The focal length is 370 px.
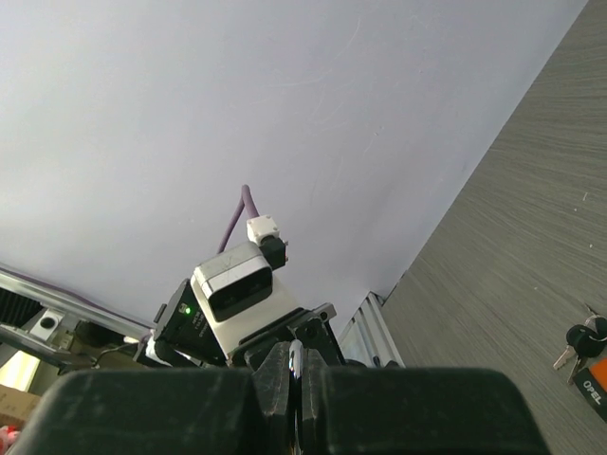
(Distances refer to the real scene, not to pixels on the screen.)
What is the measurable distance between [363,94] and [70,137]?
416 mm

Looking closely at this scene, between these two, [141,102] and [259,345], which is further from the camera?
[141,102]

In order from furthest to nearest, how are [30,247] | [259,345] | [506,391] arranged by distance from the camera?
[30,247] → [259,345] → [506,391]

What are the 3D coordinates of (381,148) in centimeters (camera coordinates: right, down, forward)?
(11.5, -11.8, 55.4)

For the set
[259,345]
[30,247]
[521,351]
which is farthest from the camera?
[30,247]

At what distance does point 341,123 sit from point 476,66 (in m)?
0.200

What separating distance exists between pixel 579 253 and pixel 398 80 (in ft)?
1.012

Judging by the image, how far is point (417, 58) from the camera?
1.644ft

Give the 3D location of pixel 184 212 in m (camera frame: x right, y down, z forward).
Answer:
(-0.187, -0.022, 0.577)

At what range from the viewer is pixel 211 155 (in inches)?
21.31

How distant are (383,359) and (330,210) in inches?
9.44

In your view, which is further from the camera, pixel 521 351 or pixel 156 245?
pixel 156 245

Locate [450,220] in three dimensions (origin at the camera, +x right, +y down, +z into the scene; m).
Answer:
(0.218, -0.010, 0.556)

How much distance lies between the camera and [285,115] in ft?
1.721

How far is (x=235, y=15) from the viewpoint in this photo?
1.541 feet

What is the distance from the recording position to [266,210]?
58.5 centimetres

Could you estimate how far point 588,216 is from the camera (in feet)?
1.199

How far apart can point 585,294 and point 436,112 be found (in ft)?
1.015

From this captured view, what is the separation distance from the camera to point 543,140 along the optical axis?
45.4 centimetres

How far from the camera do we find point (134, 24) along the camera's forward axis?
0.469 meters

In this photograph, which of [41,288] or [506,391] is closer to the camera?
[506,391]

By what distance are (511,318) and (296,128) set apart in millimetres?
363

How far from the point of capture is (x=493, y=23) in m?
0.491
